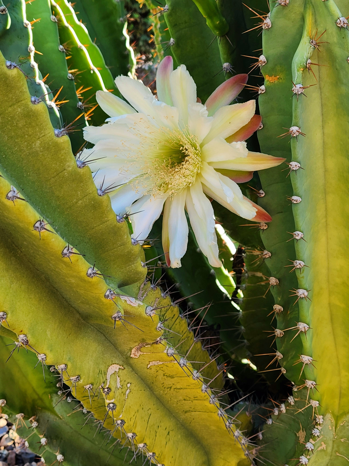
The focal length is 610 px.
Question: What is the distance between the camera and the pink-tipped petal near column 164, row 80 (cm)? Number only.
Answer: 45.0

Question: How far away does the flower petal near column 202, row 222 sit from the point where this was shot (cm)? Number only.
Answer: 43.6

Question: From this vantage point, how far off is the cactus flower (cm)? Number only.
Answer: 46.2

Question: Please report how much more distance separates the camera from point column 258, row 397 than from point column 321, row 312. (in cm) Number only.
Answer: 17.0

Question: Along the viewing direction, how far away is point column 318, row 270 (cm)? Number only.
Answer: 43.9

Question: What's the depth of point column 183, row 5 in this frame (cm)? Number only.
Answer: 50.1

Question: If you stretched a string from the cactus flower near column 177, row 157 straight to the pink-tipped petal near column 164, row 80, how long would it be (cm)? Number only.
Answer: 5.7

